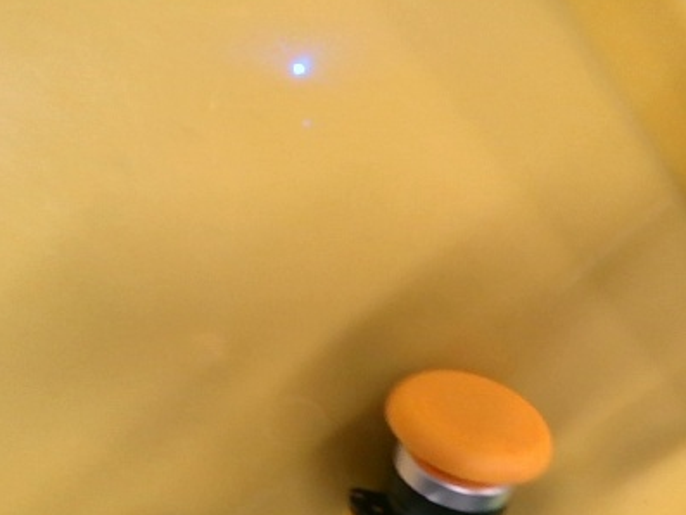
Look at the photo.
(1) What distance separates the orange-yellow button at (x=463, y=425) from the yellow tray at (x=201, y=184)? Answer in a sentence.
Solution: They're about 7.8cm apart.
(2) Can you estimate how wide the orange-yellow button at (x=463, y=425) actually is? Tell me briefly.
Solution: Looks like 3.9cm.
(3) Estimate the camera's range to the yellow tray at (x=201, y=184). Tell me briefly.
Solution: Around 14.5cm.
(4) How much distance separates the camera from the orange-yellow button at (x=463, y=425)? Answer in a sentence.
Solution: It's roughly 14.6cm from the lens.
